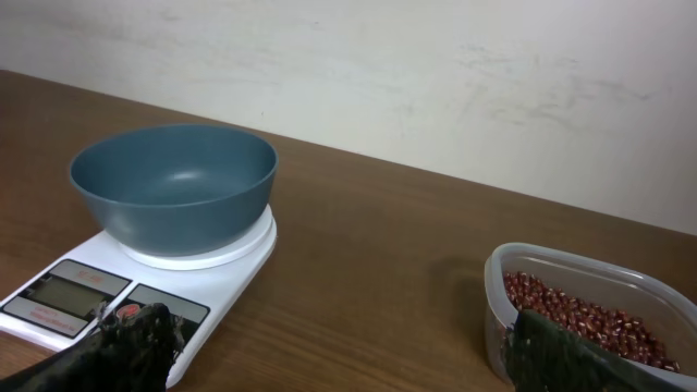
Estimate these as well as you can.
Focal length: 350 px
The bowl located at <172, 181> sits 34.5 centimetres from the gripper's fingertips.
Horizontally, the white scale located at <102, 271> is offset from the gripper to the left.
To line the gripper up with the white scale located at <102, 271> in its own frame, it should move 20.4 centimetres left and 10.9 centimetres down.
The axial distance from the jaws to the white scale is 16.7 centimetres.
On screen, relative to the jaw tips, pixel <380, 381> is lower.
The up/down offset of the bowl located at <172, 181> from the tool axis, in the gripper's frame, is 7.3 centimetres down.
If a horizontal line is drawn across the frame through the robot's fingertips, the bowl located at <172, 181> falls above it.
